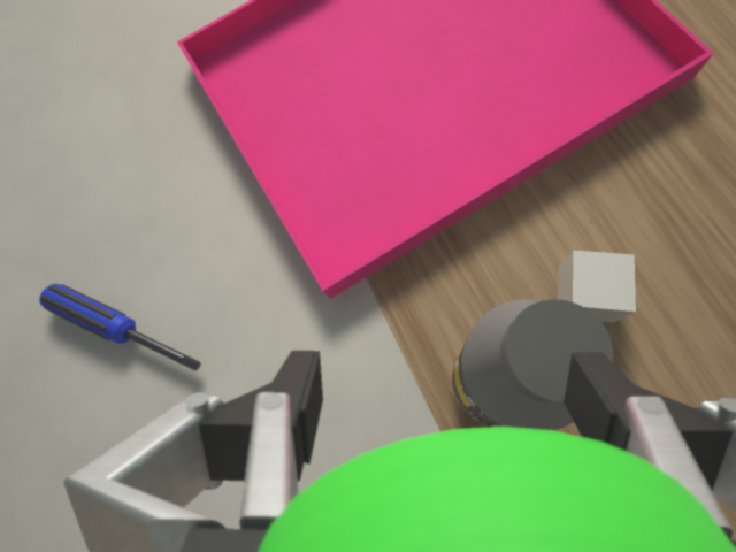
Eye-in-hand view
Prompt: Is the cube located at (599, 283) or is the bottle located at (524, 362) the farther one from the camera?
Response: That's the cube.

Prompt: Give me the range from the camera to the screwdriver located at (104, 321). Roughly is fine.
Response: Maybe 0.28m.

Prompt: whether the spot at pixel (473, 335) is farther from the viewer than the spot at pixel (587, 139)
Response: No.

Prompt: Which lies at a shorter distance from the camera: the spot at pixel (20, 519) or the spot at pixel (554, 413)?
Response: Going with the spot at pixel (554, 413).

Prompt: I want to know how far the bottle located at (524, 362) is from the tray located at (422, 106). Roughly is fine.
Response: It comes to 0.22m.

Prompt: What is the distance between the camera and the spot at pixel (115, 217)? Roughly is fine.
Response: Looks like 0.32m.

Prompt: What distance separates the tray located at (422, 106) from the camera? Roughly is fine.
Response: Roughly 0.31m.

